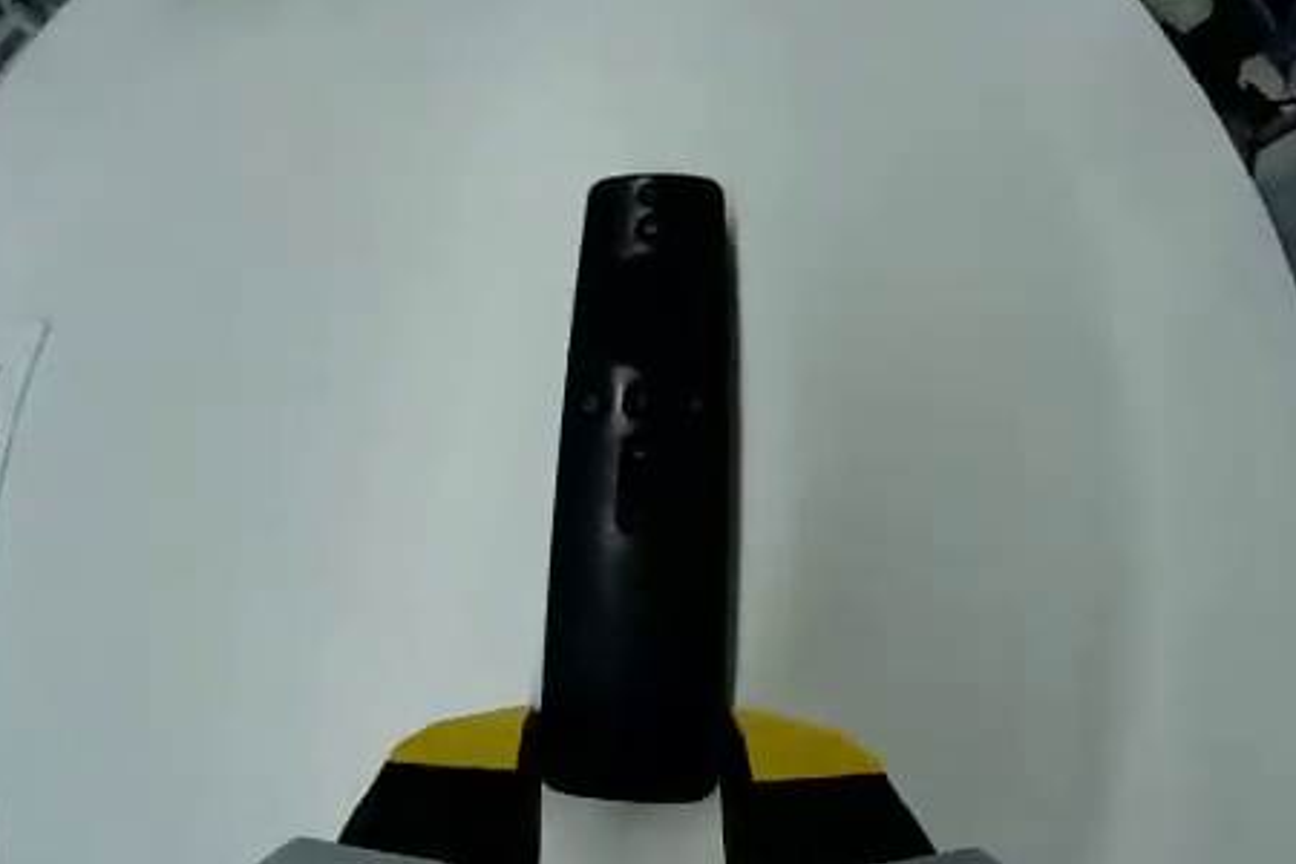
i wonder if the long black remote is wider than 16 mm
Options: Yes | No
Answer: Yes
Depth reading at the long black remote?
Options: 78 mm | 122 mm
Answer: 122 mm
